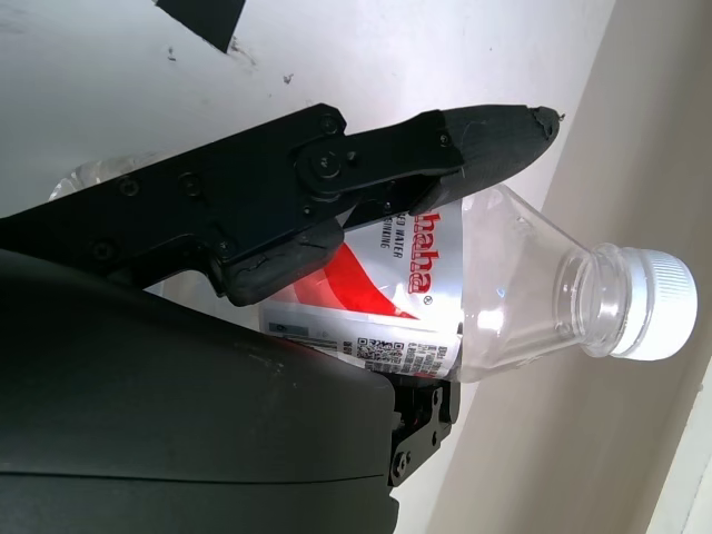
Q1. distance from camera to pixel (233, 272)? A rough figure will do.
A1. 7 cm

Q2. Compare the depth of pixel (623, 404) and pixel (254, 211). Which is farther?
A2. pixel (623, 404)

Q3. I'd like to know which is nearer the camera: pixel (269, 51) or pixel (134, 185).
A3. pixel (134, 185)

